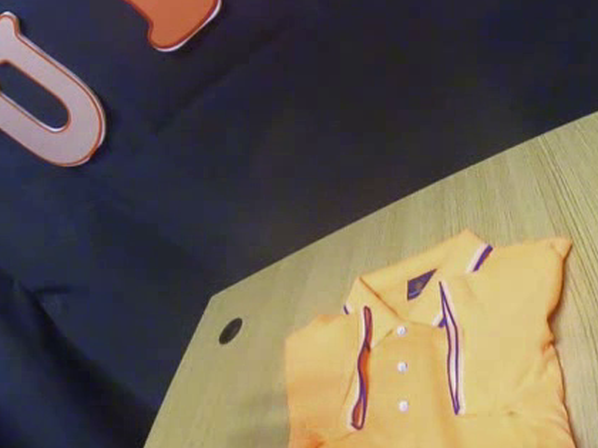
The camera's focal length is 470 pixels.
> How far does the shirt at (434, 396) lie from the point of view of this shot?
305 mm or so.
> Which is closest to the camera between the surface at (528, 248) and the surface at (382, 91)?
Pretty sure it's the surface at (528, 248).
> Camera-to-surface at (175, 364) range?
Approximately 883 mm.
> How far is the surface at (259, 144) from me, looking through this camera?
Maybe 618 mm.
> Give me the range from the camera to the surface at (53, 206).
Looks like 764 mm.
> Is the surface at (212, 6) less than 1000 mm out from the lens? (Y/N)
Y
